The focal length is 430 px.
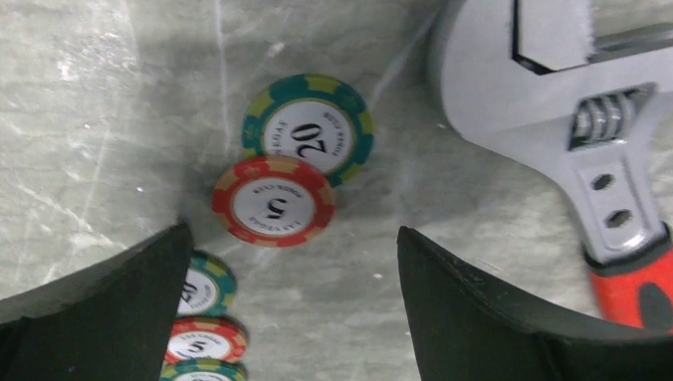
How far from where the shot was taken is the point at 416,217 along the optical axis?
157 millimetres

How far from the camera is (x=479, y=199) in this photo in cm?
15.5

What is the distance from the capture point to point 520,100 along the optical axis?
115 millimetres

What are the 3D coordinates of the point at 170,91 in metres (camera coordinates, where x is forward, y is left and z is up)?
(0.117, 0.046, 0.028)

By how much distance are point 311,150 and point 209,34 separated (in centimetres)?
4.4

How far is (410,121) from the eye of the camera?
0.133 meters

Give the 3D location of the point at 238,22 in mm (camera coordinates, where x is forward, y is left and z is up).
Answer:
(108, 25, 43)

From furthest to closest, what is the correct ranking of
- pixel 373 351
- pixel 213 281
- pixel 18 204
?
pixel 373 351 → pixel 213 281 → pixel 18 204

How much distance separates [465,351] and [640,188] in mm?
101

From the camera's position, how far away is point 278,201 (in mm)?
139

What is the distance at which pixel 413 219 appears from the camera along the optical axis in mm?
157

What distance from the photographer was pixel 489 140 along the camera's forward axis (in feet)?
0.402

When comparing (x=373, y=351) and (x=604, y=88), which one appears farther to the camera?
(x=373, y=351)

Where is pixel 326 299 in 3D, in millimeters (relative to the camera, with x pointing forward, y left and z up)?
(179, 5, -45)

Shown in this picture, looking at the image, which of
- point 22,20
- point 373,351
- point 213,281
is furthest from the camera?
point 373,351

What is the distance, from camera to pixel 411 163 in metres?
0.142

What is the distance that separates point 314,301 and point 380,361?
0.058 m

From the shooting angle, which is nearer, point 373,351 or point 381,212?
point 381,212

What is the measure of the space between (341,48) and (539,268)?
12.6cm

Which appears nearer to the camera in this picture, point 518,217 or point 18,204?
point 18,204

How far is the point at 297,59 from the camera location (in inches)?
4.59

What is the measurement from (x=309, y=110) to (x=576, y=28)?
0.070m

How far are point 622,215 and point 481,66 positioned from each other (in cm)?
8.8
